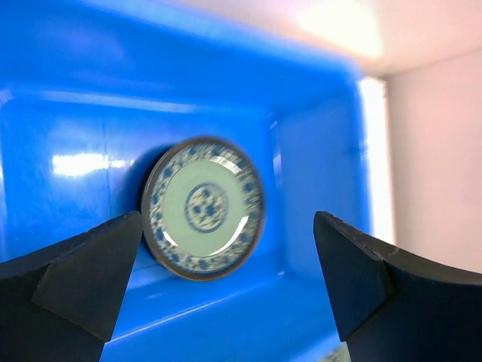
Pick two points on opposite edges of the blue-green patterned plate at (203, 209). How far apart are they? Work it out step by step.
Physical size ≈ 14.8 cm
Opposite edges: (194, 139), (211, 279)
Apparent size = √((211 - 194)² + (279 - 139)²) = 141 px
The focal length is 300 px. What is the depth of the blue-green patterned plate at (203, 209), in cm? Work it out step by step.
Distance = focal length × physical size / apparent size = 300 × 14.8 / 141 = 31.5 cm
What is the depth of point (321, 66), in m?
0.306
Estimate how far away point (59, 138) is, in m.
0.260
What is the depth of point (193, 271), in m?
0.303
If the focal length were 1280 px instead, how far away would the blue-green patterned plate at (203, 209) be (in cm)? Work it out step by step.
Distance = focal length × physical size / apparent size = 1280 × 14.8 / 141 = 134.4 cm
